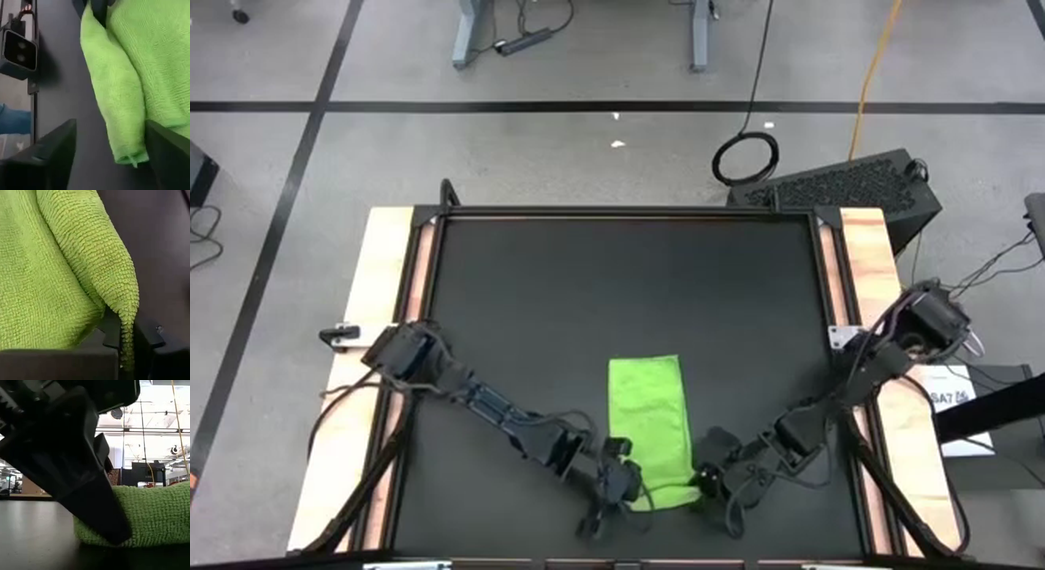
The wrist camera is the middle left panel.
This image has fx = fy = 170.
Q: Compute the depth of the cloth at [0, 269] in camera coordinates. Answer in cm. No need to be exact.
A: ~11 cm
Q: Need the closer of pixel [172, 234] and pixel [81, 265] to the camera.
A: Pixel [81, 265]
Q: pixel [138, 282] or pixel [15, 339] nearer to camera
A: Pixel [15, 339]
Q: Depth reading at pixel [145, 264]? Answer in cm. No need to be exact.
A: ~13 cm
